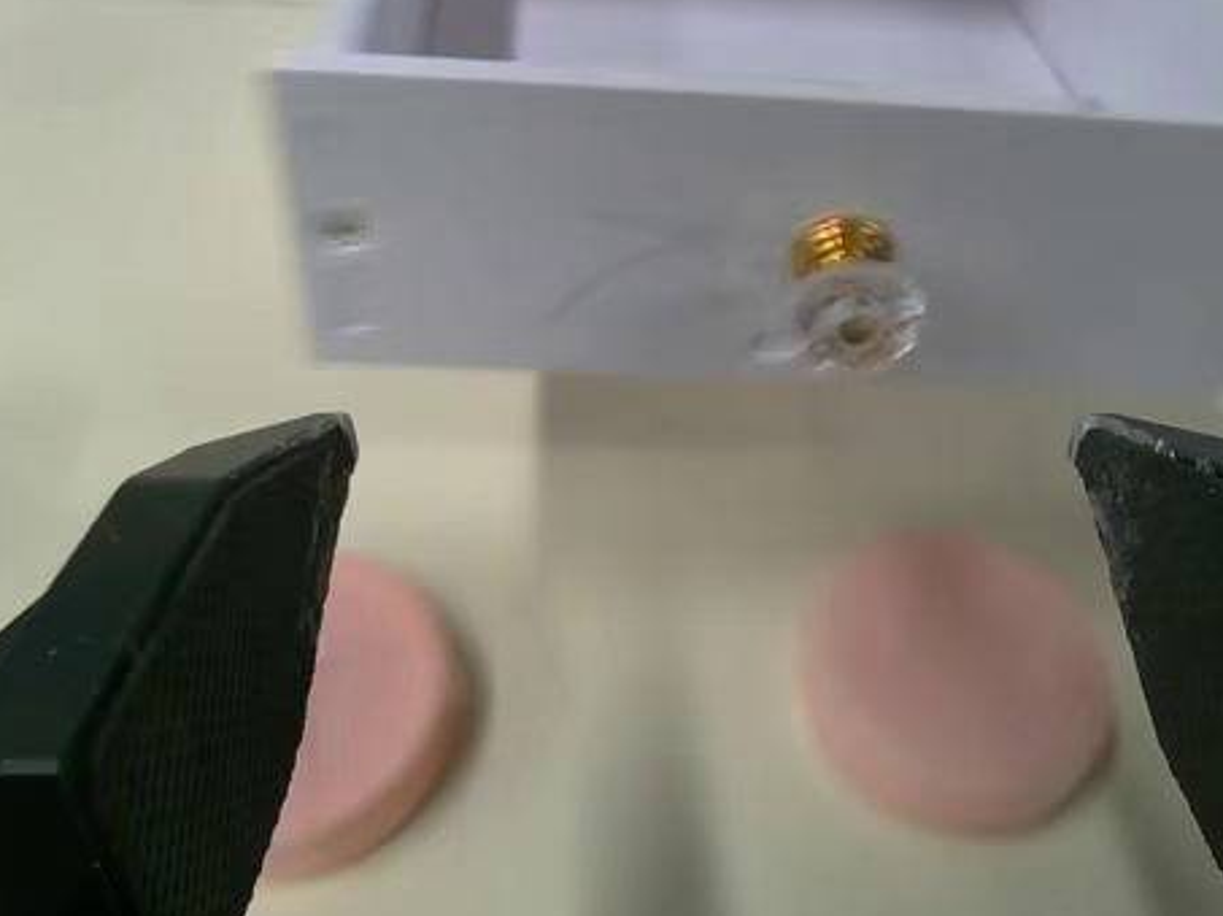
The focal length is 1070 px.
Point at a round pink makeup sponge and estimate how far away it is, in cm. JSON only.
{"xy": [951, 666], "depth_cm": 19.0}
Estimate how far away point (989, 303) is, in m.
0.15
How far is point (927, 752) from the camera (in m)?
0.18
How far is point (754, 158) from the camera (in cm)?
13.9
